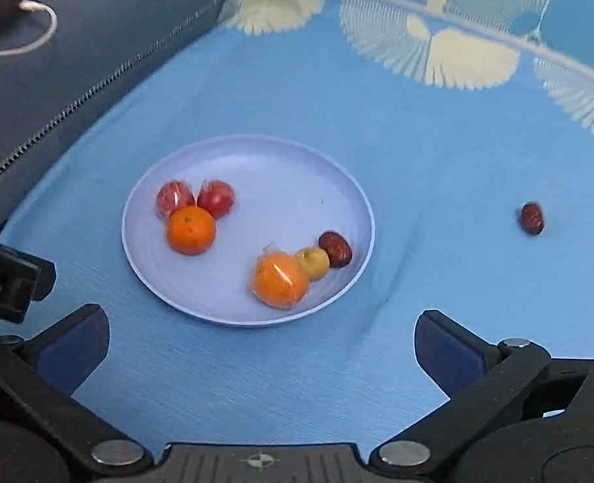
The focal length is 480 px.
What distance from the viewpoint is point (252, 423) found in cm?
30.1

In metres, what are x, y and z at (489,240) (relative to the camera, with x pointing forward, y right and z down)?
(0.420, 0.175, 0.001)

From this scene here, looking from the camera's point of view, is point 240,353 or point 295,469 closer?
point 295,469

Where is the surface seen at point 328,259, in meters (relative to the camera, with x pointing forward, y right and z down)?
(0.372, 0.024, 0.014)

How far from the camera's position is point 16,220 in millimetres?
364

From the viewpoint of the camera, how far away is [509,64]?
0.619 metres

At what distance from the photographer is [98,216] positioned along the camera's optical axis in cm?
39.9

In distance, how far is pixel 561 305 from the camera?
1.231 ft

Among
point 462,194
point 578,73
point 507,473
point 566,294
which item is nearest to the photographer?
point 507,473

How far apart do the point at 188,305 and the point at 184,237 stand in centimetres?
5.3

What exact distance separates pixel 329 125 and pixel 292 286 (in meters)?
0.239

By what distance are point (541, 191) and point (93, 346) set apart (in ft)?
1.554

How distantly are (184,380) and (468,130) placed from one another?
40.8 centimetres

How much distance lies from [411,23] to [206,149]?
412mm

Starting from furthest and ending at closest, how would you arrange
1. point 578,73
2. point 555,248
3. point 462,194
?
1. point 578,73
2. point 462,194
3. point 555,248

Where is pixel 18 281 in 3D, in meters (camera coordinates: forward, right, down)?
(0.142, -0.092, 0.015)

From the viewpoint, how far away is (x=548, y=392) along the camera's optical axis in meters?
0.083

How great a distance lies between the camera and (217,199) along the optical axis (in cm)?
39.4

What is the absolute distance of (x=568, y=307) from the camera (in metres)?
0.374

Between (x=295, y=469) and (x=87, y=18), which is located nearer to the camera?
(x=295, y=469)

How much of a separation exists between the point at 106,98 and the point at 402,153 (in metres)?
0.321

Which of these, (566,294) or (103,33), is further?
(103,33)

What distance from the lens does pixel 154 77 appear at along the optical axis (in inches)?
20.59
